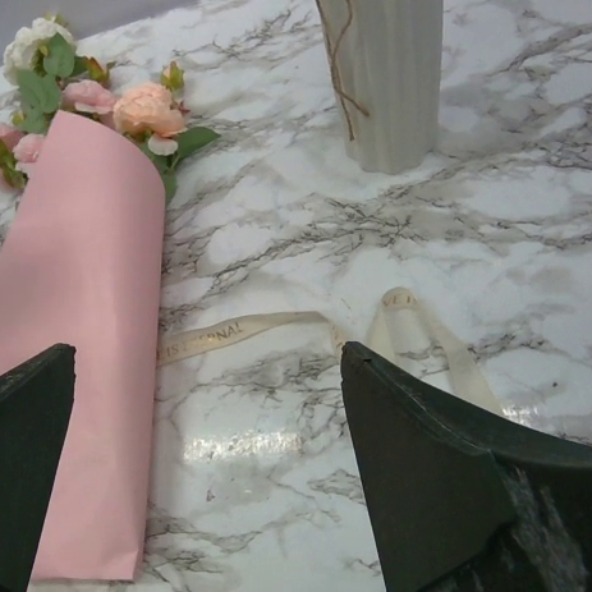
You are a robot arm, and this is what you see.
(1) Would the centre of the photo get closer to the pink paper at (76, 272) if the pink paper at (76, 272) were nudged slightly leftward?
A. yes
B. no
Solution: B
(2) If the camera swivels sideways, in which direction, right or left, does the pink paper at (76, 272) get centred before it is lost?
A. left
B. right
Solution: A
